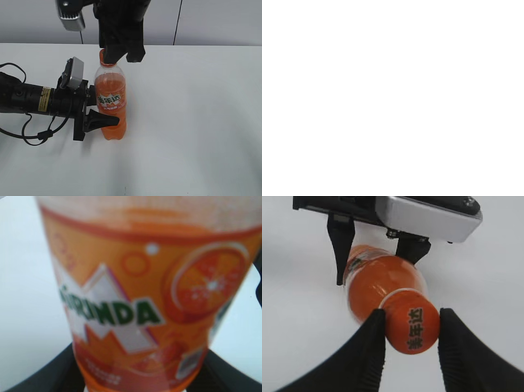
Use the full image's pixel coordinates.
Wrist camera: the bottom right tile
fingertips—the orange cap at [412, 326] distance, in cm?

approx 1.2 centimetres

